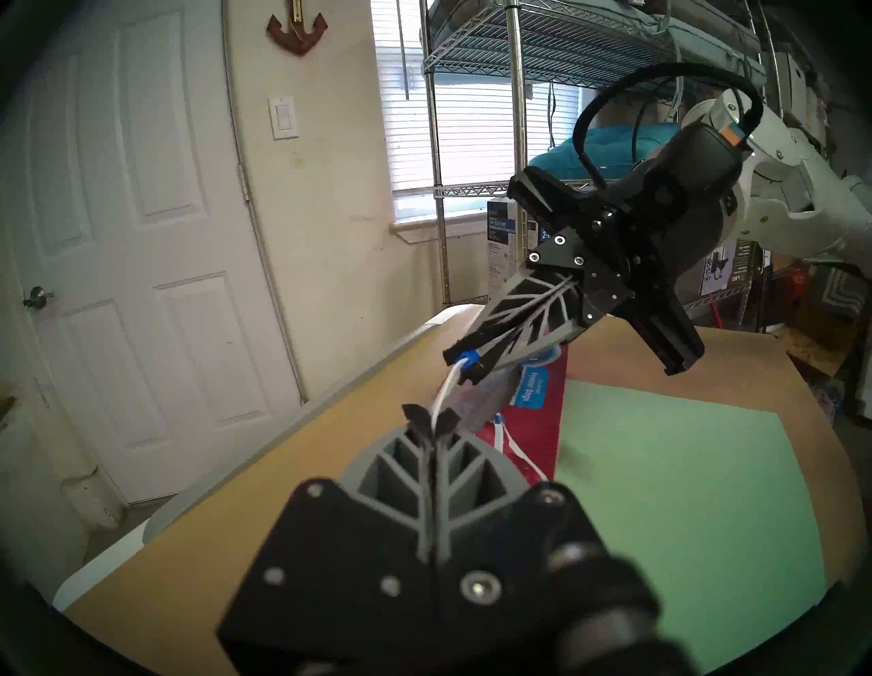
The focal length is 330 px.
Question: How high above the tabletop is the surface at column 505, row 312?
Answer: ~12.2cm

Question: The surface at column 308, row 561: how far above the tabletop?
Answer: ~12.2cm

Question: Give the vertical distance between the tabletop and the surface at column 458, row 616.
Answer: ~12.2cm

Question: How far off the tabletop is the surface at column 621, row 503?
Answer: ~0.0cm

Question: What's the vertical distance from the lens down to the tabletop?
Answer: ~18.2cm

